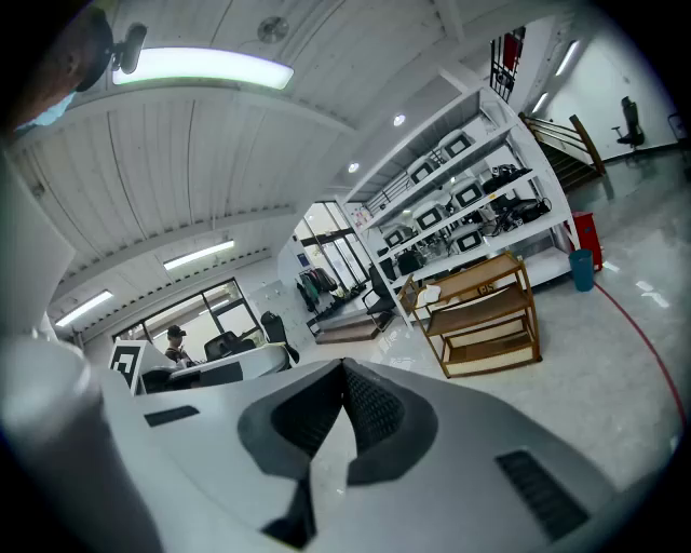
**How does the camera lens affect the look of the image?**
Fisheye distortion with dark corners

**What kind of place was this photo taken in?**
It looks like a large indoor workshop or office space with a high ceiling.

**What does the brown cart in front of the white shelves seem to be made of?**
It seems to be made mostly of wood.

**Of the spot @ 432,294 and the point at 209,183, which sits deeper in the scene?**
The point at 209,183

